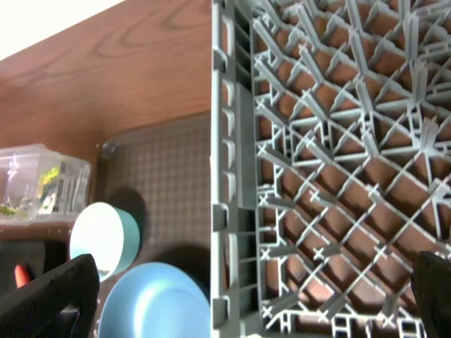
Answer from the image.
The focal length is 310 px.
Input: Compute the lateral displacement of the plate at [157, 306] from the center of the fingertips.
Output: 14.8 centimetres to the left
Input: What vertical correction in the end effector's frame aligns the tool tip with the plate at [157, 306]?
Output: 29.9 centimetres down
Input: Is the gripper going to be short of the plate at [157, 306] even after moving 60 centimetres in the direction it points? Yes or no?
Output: no
